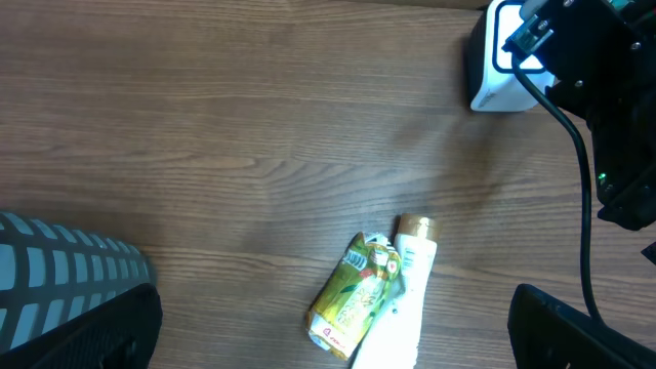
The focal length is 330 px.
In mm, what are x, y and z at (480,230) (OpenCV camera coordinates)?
(192, 57, 425)

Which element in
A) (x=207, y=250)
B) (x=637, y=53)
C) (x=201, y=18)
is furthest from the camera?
(x=201, y=18)

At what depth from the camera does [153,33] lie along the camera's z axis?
47.8 cm

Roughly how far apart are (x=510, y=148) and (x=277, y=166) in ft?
1.04

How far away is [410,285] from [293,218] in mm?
162

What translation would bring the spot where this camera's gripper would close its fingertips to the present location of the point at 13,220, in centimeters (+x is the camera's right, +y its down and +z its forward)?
(-21.6, -1.0, 13.1)

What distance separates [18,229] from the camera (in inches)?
8.74

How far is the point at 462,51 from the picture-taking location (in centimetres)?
47.8

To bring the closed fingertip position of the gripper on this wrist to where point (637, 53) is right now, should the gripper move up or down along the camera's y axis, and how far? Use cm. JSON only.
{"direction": "up", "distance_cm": 12.5}

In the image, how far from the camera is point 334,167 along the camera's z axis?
440mm

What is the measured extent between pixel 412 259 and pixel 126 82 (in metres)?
0.45

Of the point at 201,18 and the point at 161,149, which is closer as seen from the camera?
the point at 161,149

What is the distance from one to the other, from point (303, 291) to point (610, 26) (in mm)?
374

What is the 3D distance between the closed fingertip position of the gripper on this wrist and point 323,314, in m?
0.29

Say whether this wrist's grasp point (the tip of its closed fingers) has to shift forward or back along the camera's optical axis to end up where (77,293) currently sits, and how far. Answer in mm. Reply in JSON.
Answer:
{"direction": "forward", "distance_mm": 156}

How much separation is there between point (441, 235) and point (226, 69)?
370 millimetres

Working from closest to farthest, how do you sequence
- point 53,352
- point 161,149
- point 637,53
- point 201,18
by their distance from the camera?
point 53,352 → point 637,53 → point 161,149 → point 201,18

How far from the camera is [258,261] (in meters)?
0.41

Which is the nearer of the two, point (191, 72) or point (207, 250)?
point (207, 250)

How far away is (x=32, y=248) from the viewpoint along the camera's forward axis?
0.22 metres

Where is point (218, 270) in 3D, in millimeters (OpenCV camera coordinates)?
(-137, 104, 410)

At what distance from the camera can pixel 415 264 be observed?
0.37 metres

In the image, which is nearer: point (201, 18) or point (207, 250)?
point (207, 250)

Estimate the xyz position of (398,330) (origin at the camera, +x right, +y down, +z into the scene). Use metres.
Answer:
(0.074, 0.158, 0.363)

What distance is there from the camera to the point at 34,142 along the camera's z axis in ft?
1.45

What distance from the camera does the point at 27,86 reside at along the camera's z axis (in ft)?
1.50

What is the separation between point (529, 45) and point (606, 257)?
12.91 inches
